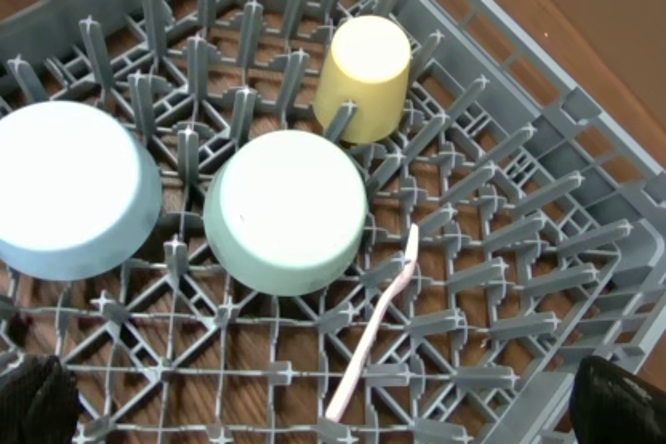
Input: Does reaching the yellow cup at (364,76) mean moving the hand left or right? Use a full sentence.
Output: Relative to my fingers, the yellow cup at (364,76) is on my right.
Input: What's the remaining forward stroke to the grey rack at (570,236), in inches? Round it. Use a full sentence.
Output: The axial distance from the jaws to the grey rack at (570,236) is 14in.
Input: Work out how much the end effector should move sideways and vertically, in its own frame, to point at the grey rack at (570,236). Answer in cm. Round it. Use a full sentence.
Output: The in-plane displacement from the gripper axis to the grey rack at (570,236) amounts to 23cm to the right and 17cm down.
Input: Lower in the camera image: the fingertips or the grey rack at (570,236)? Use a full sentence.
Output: In the camera image, the fingertips appear lower than the grey rack at (570,236).
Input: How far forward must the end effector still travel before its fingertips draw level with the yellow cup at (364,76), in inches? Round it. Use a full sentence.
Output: Moving straight along its axis, the tool tip reaches the level of the yellow cup at (364,76) after 12in.
